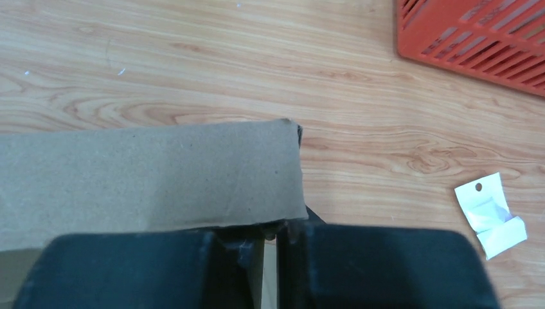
Projected onto the approach axis, the distance from the fingertips to the small white tag at (500, 228) comes to 0.9 inches.
The forward offset of the red basket at (477, 38) from the gripper's fingertips along the gripper's pointing direction is 6.0 inches.
Relative to my fingers, the red basket at (477, 38) is on my right.
Laterally, the small white tag at (500, 228) lies away from the gripper tips by 8.3 inches to the right.
